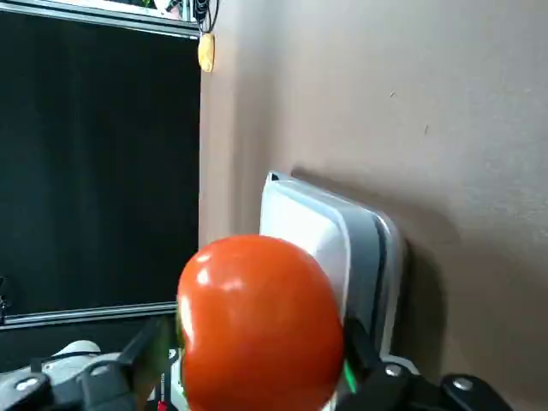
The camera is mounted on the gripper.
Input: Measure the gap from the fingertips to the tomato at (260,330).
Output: Approximately 4.3 centimetres.
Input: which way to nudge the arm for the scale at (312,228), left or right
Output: Right.
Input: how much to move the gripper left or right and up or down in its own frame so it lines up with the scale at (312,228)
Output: 2.8 centimetres right, 4.1 centimetres up.
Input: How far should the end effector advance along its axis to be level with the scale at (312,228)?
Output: Approximately 2.4 centimetres.
